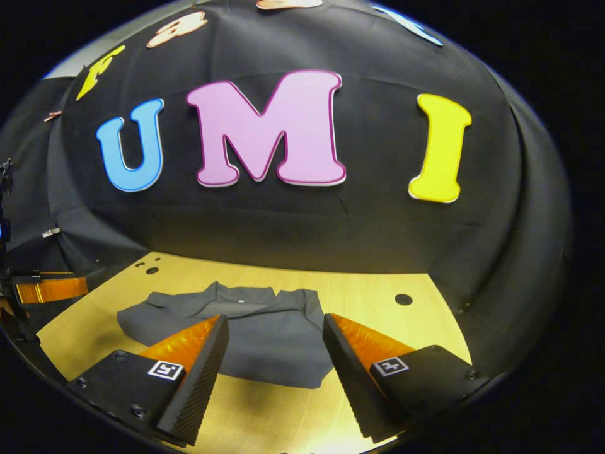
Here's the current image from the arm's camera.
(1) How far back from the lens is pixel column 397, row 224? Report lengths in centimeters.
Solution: 49.1 cm
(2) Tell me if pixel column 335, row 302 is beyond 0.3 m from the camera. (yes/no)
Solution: Yes
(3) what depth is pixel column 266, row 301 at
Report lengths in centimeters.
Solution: 48.0 cm
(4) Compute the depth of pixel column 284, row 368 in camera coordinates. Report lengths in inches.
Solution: 10.9 in
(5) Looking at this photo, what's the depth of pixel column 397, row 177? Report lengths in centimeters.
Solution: 41.7 cm
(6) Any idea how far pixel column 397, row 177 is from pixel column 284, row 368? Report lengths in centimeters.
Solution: 49.8 cm
